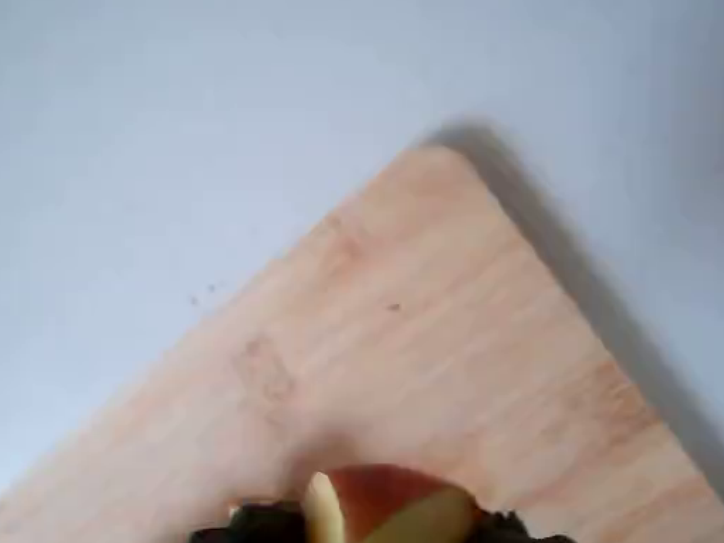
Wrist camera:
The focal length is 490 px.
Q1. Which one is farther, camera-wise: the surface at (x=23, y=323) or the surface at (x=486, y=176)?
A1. the surface at (x=23, y=323)

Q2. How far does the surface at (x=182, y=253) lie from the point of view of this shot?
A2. 7.9 in

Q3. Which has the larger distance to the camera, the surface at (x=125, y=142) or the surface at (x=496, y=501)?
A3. the surface at (x=125, y=142)

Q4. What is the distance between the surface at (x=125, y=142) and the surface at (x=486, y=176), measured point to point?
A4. 5.8 in

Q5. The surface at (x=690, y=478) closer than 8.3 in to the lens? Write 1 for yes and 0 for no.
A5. 1

